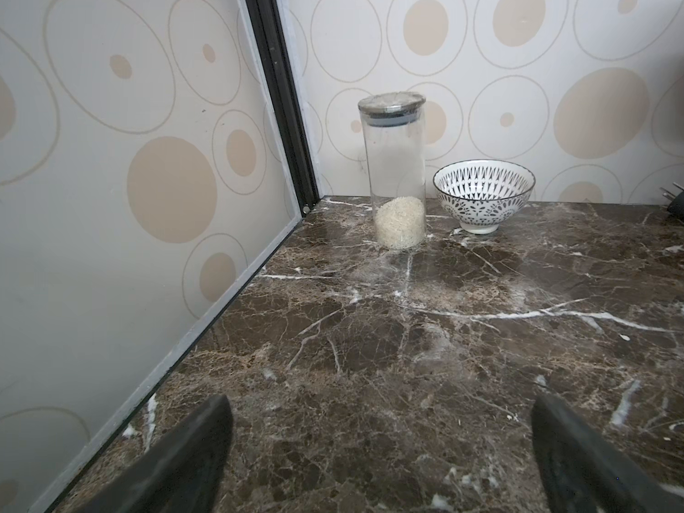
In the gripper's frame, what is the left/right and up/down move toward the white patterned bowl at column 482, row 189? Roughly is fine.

right by 0.14 meters / down by 0.04 meters

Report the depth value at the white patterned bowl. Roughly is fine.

approx. 0.41 meters

